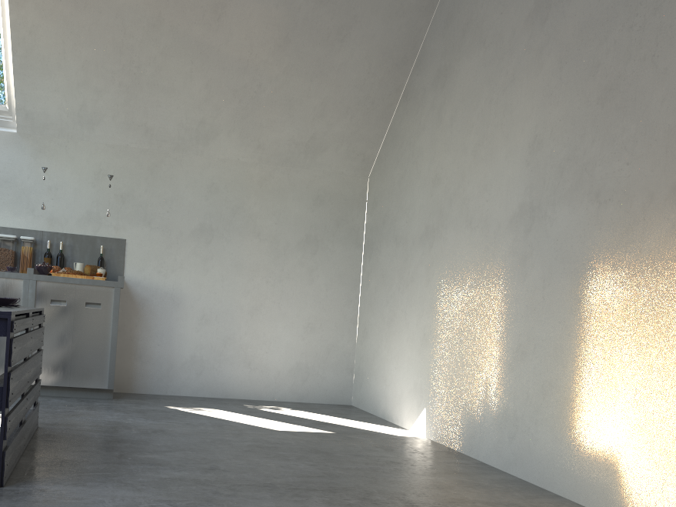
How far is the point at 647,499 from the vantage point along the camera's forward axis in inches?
129

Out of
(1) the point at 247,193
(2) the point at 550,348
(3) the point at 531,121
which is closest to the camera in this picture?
(2) the point at 550,348

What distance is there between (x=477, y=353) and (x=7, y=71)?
459 centimetres

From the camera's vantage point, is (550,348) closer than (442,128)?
Yes

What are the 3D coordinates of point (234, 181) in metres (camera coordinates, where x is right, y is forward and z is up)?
(-1.01, 6.68, 0.71)

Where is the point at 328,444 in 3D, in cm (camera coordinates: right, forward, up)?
(-8, 463, -133)

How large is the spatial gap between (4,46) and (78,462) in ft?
13.0

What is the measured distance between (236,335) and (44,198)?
2.22 m

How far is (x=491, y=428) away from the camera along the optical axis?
4.52 metres

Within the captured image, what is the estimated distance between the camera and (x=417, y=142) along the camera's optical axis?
6.12m

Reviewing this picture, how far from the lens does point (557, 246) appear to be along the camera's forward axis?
4.13m

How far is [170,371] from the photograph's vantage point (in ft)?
20.8

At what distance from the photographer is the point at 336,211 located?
7.01 metres

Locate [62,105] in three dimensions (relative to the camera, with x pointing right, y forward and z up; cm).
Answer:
(-246, 595, 134)

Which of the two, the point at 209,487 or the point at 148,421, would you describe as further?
the point at 148,421

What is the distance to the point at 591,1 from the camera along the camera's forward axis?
13.6 feet

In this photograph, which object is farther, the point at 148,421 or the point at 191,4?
the point at 191,4

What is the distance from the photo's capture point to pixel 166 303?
6372 mm

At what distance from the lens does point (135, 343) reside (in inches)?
246

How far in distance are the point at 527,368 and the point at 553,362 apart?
0.24m

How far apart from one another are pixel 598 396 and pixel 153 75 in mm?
4389

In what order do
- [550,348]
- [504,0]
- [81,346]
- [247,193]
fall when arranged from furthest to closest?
[247,193] → [81,346] → [504,0] → [550,348]

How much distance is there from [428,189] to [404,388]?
1.69 metres
